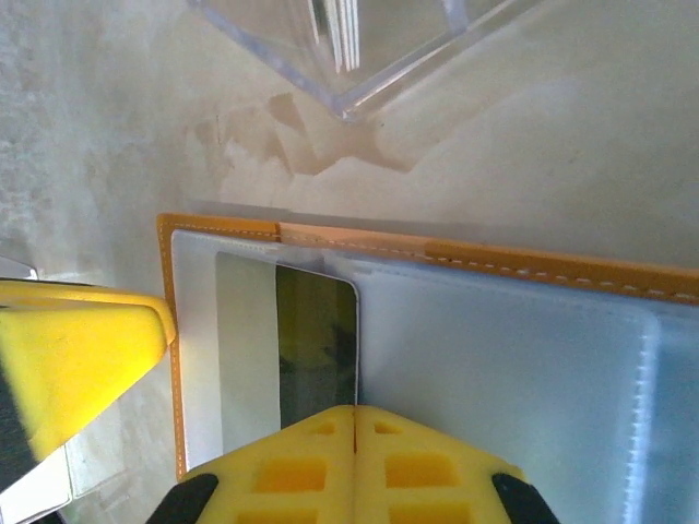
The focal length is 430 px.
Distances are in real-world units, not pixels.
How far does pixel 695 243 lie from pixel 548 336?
0.078 ft

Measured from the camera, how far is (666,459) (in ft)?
0.203

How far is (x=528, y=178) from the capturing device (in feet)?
0.238

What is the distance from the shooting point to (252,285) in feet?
0.381

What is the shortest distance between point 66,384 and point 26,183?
8.96 inches

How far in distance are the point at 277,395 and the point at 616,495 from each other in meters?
0.078

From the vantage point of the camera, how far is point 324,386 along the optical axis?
0.333 feet

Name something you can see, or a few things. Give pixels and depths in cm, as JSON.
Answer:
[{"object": "pale credit card", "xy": [286, 349], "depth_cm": 10.9}]

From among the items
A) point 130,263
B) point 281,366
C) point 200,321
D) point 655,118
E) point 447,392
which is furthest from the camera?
point 130,263

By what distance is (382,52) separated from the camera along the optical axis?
0.086 meters

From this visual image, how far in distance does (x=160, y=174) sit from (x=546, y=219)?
0.133 meters

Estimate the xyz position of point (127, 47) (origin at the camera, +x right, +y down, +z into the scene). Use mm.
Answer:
(-81, -80, 155)

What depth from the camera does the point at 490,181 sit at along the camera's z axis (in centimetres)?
7.7

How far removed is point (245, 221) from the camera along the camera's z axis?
0.403 ft

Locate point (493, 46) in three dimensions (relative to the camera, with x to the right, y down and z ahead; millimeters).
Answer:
(25, -38, 73)

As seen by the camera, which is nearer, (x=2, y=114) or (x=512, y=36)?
(x=512, y=36)

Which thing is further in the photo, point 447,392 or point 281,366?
point 281,366

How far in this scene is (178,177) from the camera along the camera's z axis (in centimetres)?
14.5
